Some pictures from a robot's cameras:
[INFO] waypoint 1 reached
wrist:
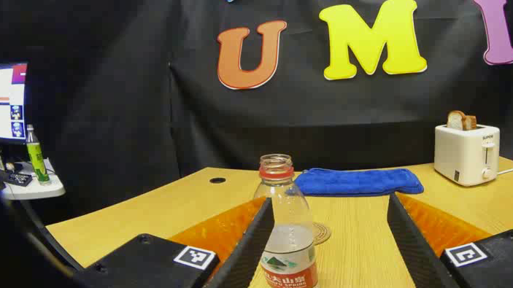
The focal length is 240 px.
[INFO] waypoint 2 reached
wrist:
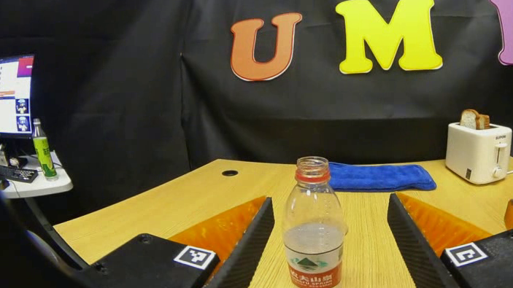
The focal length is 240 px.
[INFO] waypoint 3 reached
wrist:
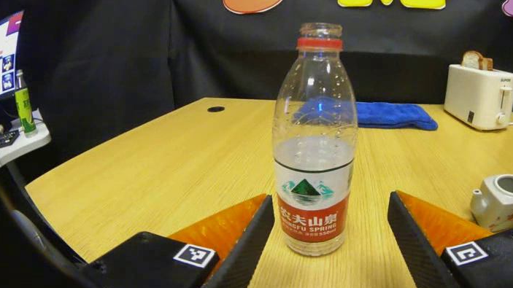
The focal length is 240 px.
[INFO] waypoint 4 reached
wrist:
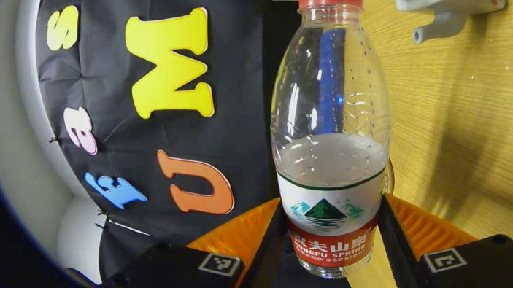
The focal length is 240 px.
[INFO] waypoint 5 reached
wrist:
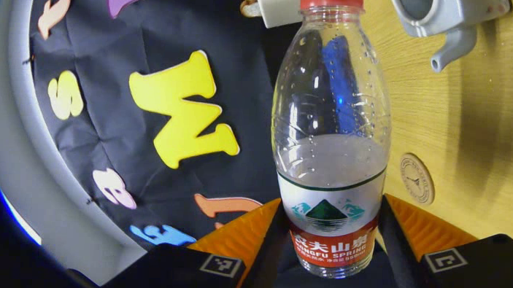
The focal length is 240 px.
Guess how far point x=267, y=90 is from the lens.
~599mm
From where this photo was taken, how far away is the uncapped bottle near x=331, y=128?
~87mm
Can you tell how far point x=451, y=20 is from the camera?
~71mm
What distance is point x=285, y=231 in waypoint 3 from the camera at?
~187mm
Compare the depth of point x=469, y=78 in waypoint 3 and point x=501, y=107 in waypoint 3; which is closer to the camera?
point x=501, y=107 in waypoint 3
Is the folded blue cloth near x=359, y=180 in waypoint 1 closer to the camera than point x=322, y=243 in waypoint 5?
no
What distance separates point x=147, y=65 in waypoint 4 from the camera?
~633mm
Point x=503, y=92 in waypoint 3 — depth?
~248mm
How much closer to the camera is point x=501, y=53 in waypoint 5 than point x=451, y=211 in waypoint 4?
80mm
